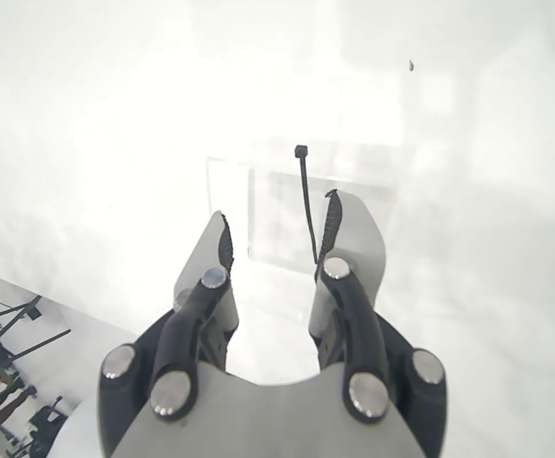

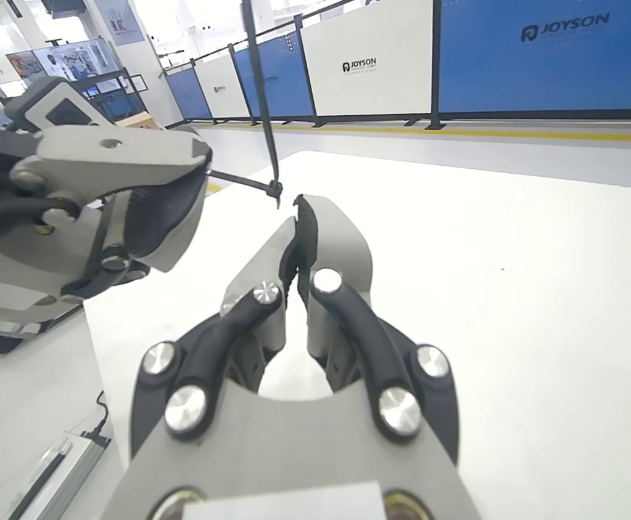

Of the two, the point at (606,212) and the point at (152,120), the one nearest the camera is the point at (606,212).
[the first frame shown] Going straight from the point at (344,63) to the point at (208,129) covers 9.0 cm.
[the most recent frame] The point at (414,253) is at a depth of 35.3 cm.
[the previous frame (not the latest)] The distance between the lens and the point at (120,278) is 28.7 cm.
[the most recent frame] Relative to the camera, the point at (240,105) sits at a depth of 356.4 cm.
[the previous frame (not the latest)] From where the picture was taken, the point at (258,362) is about 26.0 cm away.
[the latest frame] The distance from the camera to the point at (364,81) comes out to 237.0 cm.
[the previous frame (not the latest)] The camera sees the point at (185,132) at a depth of 17.2 cm.
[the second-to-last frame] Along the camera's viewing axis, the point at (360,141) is 13.6 cm out.
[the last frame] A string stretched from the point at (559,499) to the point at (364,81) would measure 284.2 cm.
